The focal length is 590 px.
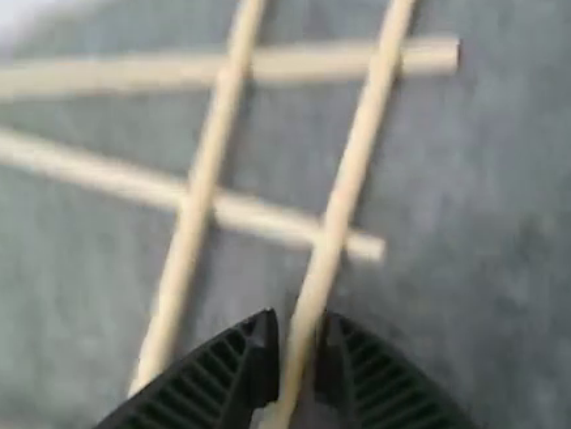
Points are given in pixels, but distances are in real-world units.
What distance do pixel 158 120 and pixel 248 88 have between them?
2.8cm

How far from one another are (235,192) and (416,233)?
4.8cm

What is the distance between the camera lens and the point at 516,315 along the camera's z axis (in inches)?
4.59

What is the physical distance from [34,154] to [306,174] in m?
0.085

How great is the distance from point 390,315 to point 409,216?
0.023 metres

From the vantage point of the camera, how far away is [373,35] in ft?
0.518

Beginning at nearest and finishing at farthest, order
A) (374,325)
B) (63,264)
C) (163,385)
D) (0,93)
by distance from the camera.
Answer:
1. (163,385)
2. (374,325)
3. (63,264)
4. (0,93)

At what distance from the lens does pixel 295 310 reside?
0.437ft

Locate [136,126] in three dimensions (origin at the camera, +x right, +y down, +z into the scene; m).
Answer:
(-0.043, -0.025, 0.173)

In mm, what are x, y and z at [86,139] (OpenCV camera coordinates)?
(-58, -22, 178)

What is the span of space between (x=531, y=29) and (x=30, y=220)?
14.3 cm

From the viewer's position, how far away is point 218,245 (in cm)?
14.7

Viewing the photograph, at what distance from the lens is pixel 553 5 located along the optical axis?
0.143m

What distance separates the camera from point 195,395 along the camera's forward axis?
10.1 centimetres

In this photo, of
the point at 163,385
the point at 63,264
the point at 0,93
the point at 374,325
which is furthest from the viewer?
the point at 0,93

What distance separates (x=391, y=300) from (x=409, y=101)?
5.1cm

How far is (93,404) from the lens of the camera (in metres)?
0.141

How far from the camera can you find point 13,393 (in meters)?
0.150

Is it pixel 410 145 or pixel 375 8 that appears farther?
pixel 375 8

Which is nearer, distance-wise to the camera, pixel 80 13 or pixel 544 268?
pixel 544 268

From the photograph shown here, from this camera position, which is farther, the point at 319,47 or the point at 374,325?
the point at 319,47

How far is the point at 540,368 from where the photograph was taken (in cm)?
11.1

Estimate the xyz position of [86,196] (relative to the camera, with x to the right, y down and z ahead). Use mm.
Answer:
(-55, -5, 169)
